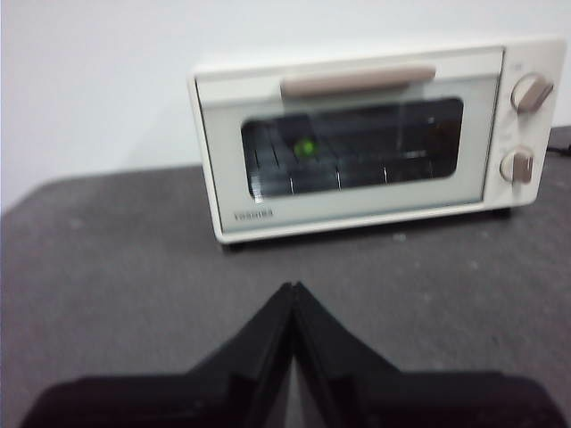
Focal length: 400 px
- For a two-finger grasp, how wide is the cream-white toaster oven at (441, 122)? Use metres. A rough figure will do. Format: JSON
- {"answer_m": 0.18}
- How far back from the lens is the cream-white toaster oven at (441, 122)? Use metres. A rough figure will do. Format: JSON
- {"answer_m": 0.41}
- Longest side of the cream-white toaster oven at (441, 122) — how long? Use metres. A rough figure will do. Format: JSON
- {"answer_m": 0.35}
